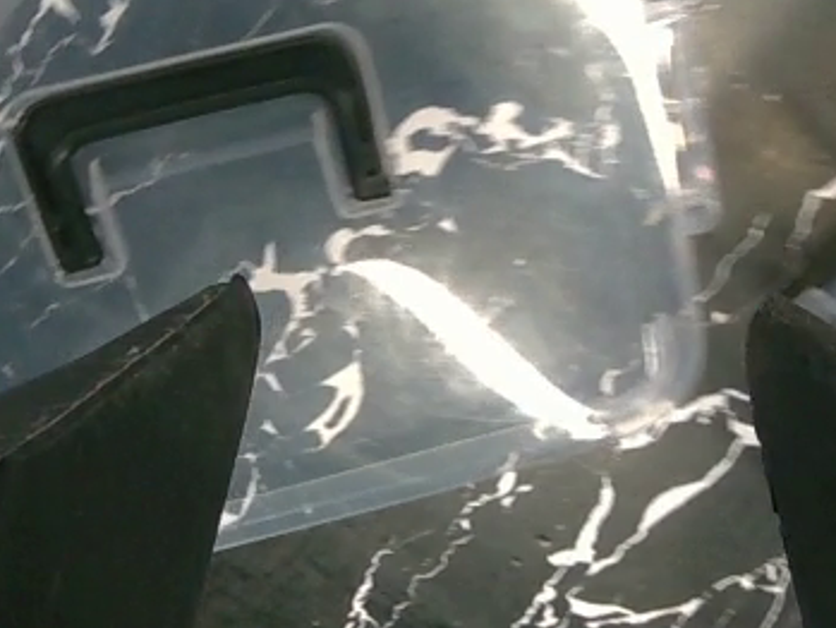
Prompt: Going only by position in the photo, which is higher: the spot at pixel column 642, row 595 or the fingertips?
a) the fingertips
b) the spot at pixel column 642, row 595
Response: a)

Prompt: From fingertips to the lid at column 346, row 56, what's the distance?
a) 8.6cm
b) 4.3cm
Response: a)

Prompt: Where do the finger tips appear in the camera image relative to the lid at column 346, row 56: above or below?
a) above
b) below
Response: b)

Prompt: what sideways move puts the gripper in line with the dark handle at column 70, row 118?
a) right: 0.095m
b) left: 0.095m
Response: b)

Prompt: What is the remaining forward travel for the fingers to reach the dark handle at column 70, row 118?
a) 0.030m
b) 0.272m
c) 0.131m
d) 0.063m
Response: d)

